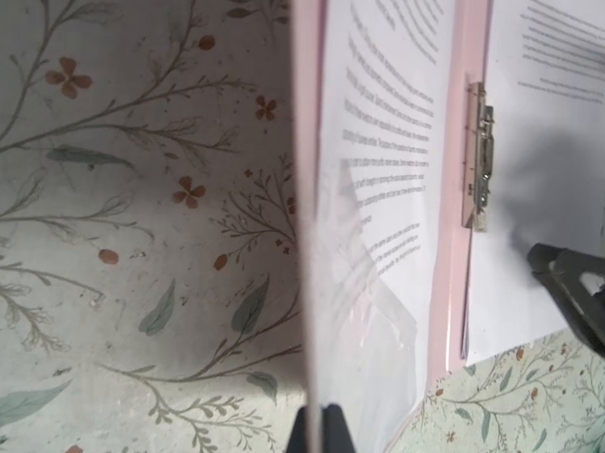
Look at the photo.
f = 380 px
> how far away is the metal clip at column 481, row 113 from the camera in this shot
Measure in centimetres. Leave out the unit.
27.4
> How far am I from the sheet at column 561, row 7, measured at the fingertips, in centimetres? Leave out the unit.
36.0
> In the gripper's frame of reference, is the metal clip up or down from the jaws' axis, and how much, in centimetres?
up by 2.2
> Before grasping the metal clip, should you move the gripper right? (yes/no)
Yes
